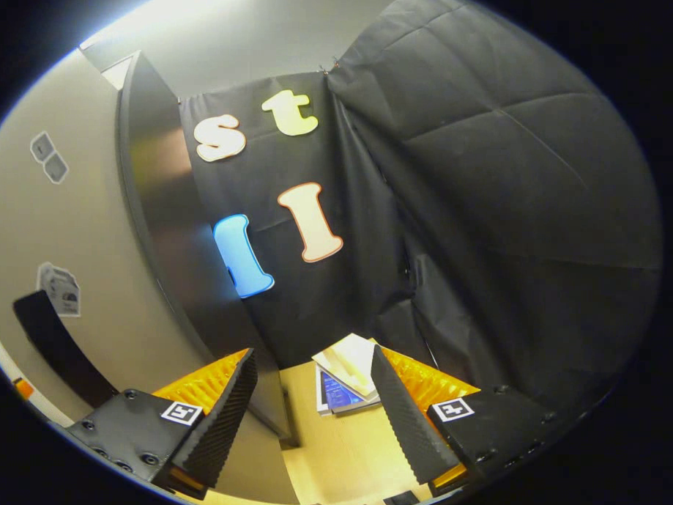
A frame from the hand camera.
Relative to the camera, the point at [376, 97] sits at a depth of 0.654 metres.
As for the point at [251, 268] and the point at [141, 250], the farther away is the point at [251, 268].
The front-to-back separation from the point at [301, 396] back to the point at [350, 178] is 0.339 metres.
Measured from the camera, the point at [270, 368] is 0.509 metres away.
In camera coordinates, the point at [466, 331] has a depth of 0.734 metres.
